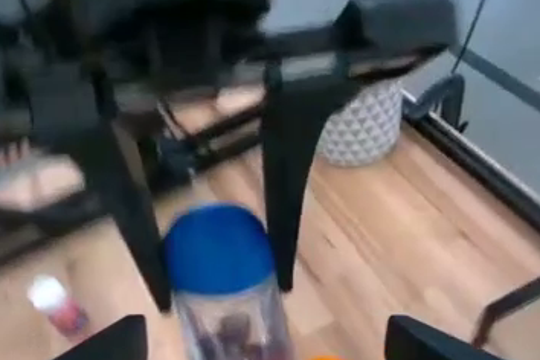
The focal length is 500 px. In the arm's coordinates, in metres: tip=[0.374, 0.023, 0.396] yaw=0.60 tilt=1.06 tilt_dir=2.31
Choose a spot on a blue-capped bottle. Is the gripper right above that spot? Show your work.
Blue-capped bottle: at (226, 330)
Spot straight below the gripper: below the picture
Error right in the picture ≈ -0.023 m
Error up in the picture ≈ 0.030 m
Picture right, in the arm's axes = (cos(yaw), sin(yaw)) = (cos(0.60), sin(0.60)) = (0.825, 0.565)
Picture up, in the arm's axes = (-sin(yaw), cos(yaw)) = (-0.565, 0.825)
Move = error right × picture right + error up × picture up = -0.023 × (0.825, 0.565) + 0.030 × (-0.565, 0.825) = (-0.036, 0.012) m
Goal = tip + move = (0.374, 0.023) + (-0.036, 0.012) = (0.338, 0.035) m
Length of the move = √((-0.036)² + 0.012²) = 0.038 m
Lined up (within 0.02 m)? 0.038 ≥ 0.02, so no
